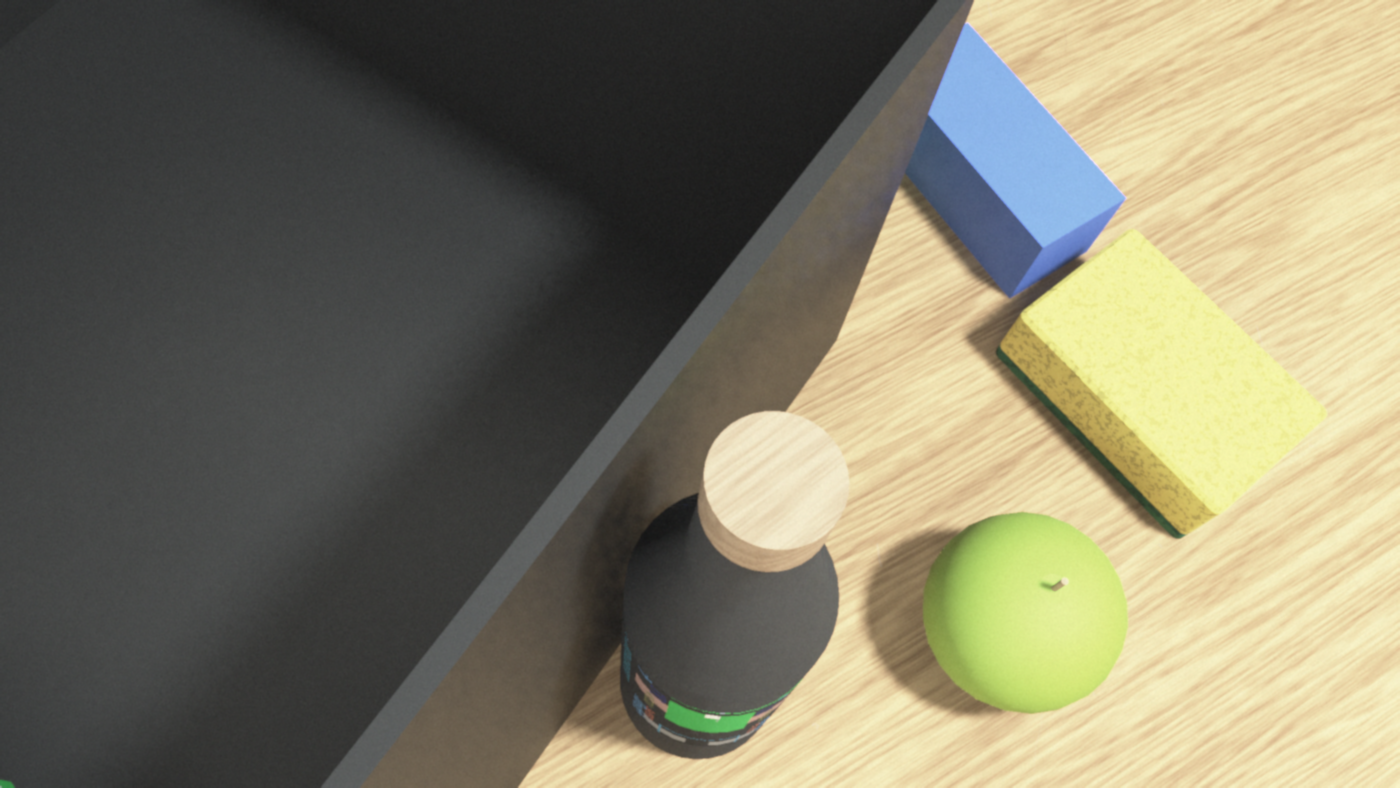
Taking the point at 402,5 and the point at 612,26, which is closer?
the point at 612,26

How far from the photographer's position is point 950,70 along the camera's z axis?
52.1cm

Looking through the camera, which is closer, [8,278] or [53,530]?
[53,530]

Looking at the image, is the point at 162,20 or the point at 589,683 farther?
the point at 162,20

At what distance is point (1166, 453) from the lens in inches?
18.14

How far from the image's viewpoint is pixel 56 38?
0.544 metres

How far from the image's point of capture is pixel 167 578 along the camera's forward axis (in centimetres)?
44.8

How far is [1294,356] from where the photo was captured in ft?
1.728

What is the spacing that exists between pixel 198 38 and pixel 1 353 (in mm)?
174

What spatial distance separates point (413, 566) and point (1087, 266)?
303 mm

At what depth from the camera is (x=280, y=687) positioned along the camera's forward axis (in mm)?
435

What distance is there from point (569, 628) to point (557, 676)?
0.039 m

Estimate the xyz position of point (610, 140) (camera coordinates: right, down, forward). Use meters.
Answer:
(-0.037, -0.105, 0.481)

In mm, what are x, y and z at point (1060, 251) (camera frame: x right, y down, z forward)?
(158, -62, 510)

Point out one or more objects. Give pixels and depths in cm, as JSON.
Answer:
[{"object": "sponge", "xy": [1158, 383], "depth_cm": 47.3}]

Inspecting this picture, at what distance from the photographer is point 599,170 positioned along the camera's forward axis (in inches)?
19.95

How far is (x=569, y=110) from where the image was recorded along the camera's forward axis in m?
0.482

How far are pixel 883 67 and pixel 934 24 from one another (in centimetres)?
4.9
